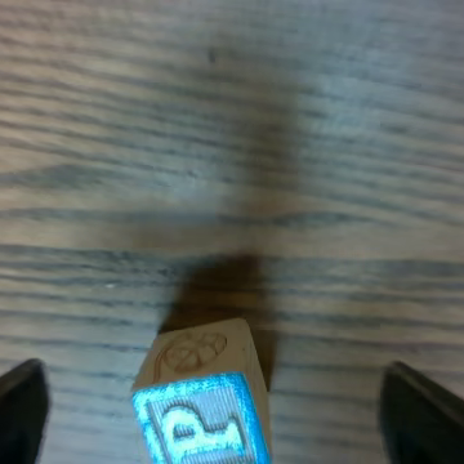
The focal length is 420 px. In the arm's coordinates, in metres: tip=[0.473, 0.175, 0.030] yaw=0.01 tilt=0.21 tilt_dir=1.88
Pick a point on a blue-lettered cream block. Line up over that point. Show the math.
Blue-lettered cream block: pixel (199, 388)
Going straight down, the gripper lands at: (211, 374)
Gap right in the picture ≈ -0.002 m
Gap up in the picture ≈ -0.003 m
Picture right, in the arm's axes = (cos(yaw), sin(yaw)) = (cos(0.01), sin(0.01)) = (1.000, 0.010)
Picture up, in the arm's axes = (-sin(yaw), cos(yaw)) = (-0.010, 1.000)
Move = gap right × picture right + gap up × picture up = -0.002 × (1.000, 0.010) + (-0.003) × (-0.010, 1.000) = (-0.002, -0.003) m
Goal = tip + move = (0.473, 0.175) + (-0.002, -0.003) = (0.471, 0.172) m
Length of the move = √((-0.002)² + (-0.003)²) = 0.004 m
Already lined up (within 0.02 m)? 0.004 < 0.02, so yes
